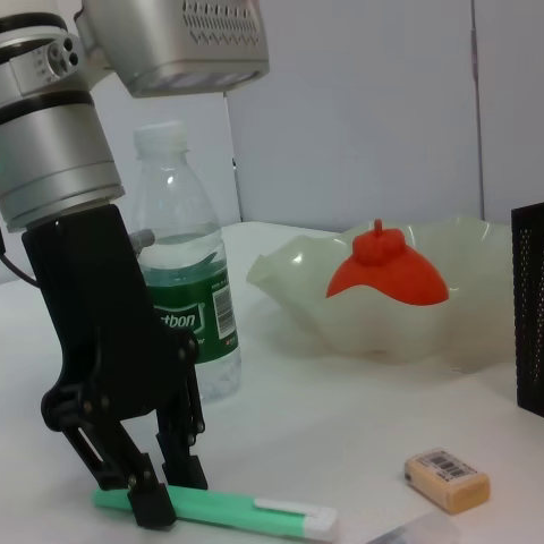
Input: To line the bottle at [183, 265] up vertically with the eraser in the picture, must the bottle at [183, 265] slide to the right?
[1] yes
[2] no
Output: 1
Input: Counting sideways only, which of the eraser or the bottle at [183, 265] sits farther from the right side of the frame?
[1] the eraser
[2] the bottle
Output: 2
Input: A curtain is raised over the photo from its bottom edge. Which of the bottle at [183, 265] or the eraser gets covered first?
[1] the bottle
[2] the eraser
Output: 2
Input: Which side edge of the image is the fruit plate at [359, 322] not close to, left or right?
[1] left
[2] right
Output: 1
